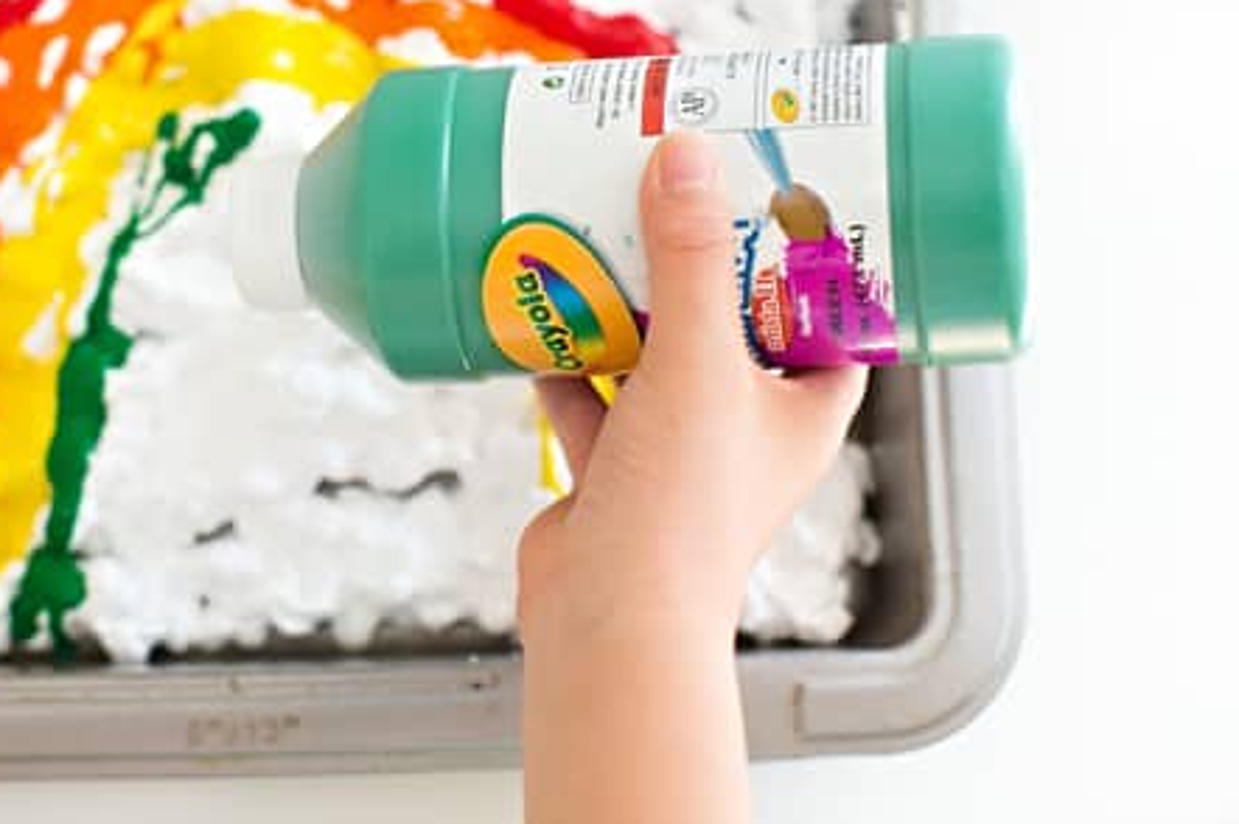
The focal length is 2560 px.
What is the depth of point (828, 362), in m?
0.564
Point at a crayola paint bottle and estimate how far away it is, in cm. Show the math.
Location: (559, 211)
Edges: (234, 234), (1018, 189)
Size in pixels = √((1018 − 234)² + (234 − 189)²) = 785 px
True size ≈ 17.0 cm
Depth = focal length × true size ÷ size in pixels = 2560 × 17.0 ÷ 785 = 55.4 cm
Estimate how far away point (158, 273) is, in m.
0.748
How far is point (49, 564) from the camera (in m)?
0.739
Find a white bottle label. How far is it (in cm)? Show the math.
Location: (769, 186)
Edges: (505, 222), (887, 183)
Size in pixels = √((887 − 505)² + (222 − 183)²) = 384 px
True size ≈ 8.3 cm
Depth = focal length × true size ÷ size in pixels = 2560 × 8.3 ÷ 384 = 55.3 cm
